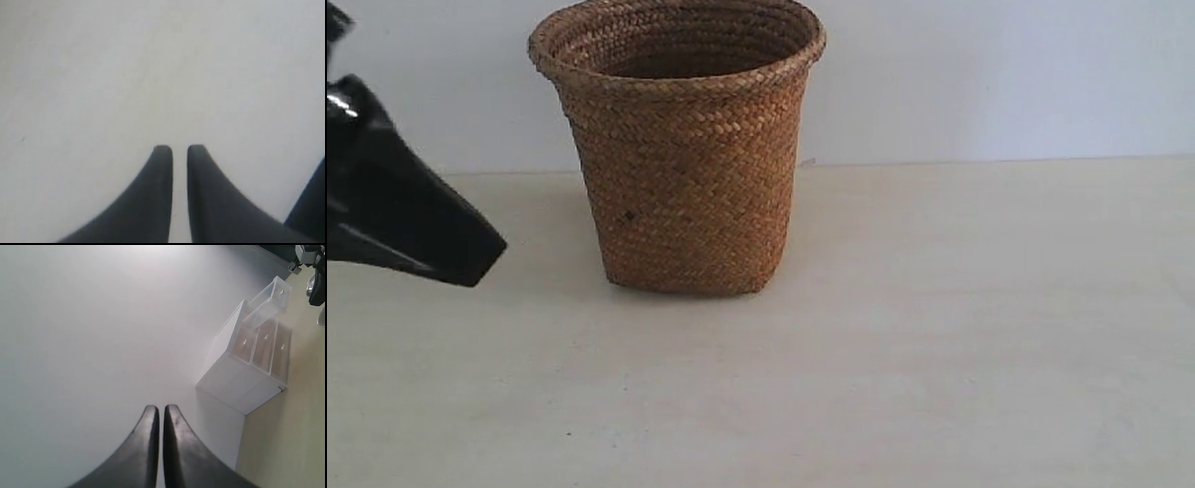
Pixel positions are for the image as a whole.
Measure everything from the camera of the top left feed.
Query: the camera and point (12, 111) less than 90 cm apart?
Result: Yes.
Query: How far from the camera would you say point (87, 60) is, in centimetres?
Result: Approximately 43.0 cm.
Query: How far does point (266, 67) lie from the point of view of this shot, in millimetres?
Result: Approximately 444 mm.
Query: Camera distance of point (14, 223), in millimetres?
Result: Approximately 388 mm.
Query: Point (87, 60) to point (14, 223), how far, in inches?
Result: Approximately 7.9 in.
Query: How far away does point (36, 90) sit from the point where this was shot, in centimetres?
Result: Approximately 41.9 cm.
